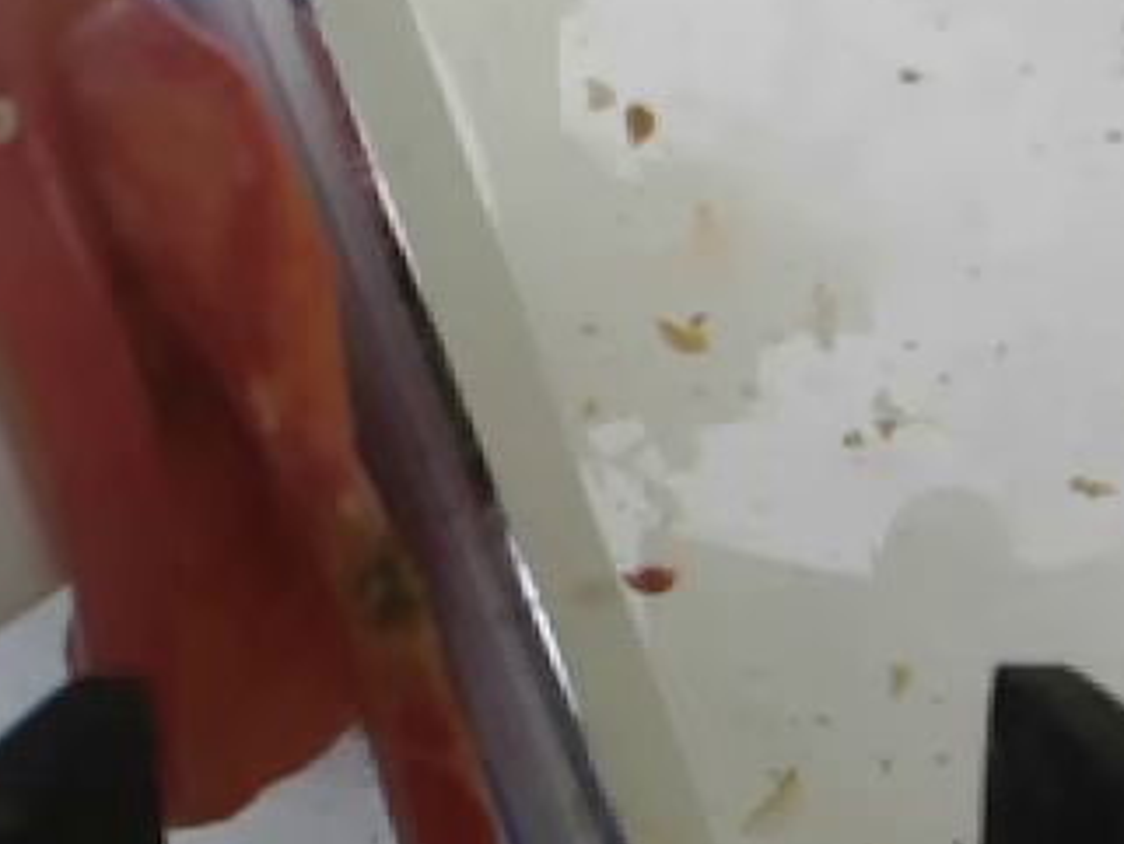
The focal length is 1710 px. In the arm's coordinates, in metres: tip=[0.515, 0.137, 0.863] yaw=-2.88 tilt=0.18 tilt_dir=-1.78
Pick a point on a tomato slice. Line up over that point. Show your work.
Tomato slice: at (145, 243)
Where the gripper would land: (509, 490)
Error right in the image ≈ -0.032 m
Error up in the image ≈ 0.035 m
Image right, in the arm's axes = (cos(yaw), sin(yaw)) = (cos(-2.88), sin(-2.88)) = (-0.966, -0.259)
Image up, in the arm's axes = (-sin(yaw), cos(yaw)) = (0.259, -0.966)
Move = error right × image right + error up × image up = -0.032 × (-0.966, -0.259) + 0.035 × (0.259, -0.966) = (0.040, -0.026) m
Goal = tip + move = (0.515, 0.137) + (0.040, -0.026) = (0.555, 0.111) m
Length of the move = √(0.040² + (-0.026)²) = 0.048 m
Lined up before the move (within 0.02 m)? 0.048 ≥ 0.02, so no
